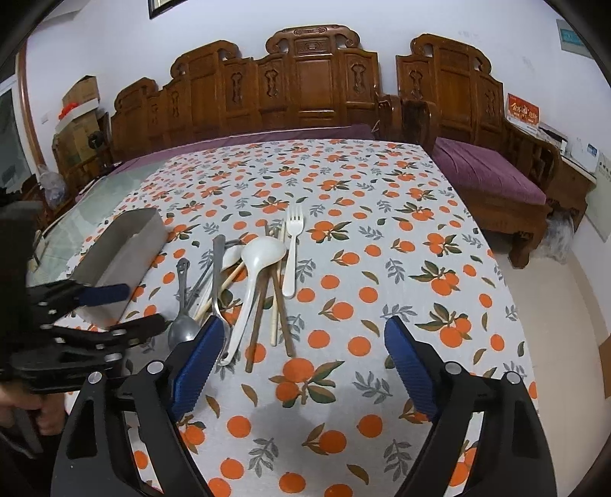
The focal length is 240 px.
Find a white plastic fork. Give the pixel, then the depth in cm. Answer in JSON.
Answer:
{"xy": [294, 245], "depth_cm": 30.6}

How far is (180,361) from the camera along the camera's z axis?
3.04 inches

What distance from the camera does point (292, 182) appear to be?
0.447 m

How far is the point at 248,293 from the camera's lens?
0.251m

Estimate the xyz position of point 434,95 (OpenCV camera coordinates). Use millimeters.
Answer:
(721, -896, 916)

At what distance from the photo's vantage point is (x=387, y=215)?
345 mm

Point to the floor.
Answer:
(573, 306)

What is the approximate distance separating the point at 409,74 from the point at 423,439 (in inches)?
57.29

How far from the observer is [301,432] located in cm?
15.3

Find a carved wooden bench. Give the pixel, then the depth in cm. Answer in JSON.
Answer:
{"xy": [306, 84], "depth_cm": 103.9}

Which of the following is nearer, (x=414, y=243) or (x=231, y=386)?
(x=231, y=386)

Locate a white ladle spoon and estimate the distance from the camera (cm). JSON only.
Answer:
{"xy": [260, 252], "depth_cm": 27.0}

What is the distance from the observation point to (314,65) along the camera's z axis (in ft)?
3.183

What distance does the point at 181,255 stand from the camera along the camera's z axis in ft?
1.053

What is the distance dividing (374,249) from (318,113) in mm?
1128

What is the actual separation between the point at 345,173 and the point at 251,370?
402mm

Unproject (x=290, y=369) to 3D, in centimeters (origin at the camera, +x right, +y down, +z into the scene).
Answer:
(-1.3, 10.0, 19.6)

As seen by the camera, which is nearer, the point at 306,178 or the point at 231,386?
the point at 231,386

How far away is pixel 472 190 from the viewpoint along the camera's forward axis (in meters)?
0.655

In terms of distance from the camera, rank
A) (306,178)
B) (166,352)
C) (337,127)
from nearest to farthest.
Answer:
(166,352)
(306,178)
(337,127)

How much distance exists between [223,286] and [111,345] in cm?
16.4
